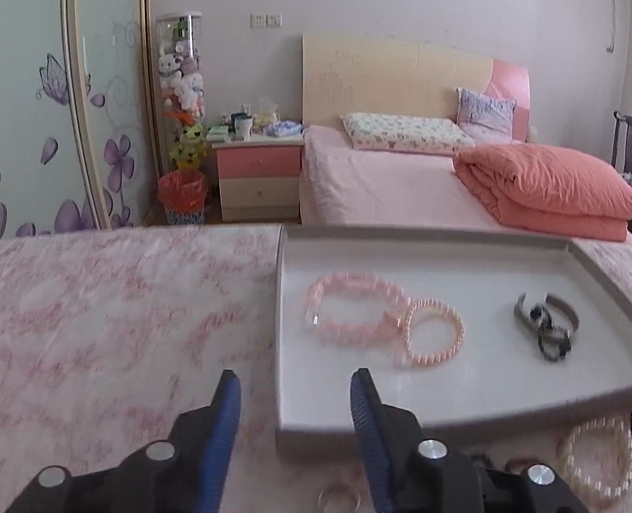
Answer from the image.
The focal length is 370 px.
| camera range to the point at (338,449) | 168 millimeters |
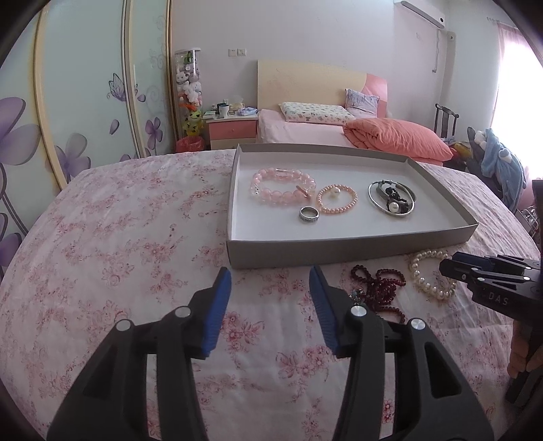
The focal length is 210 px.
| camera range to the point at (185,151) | 1673 millimeters |
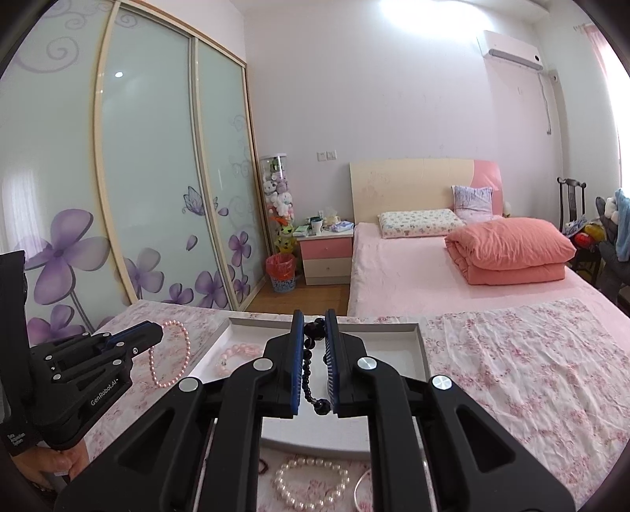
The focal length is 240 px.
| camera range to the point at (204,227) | 1488 millimeters |
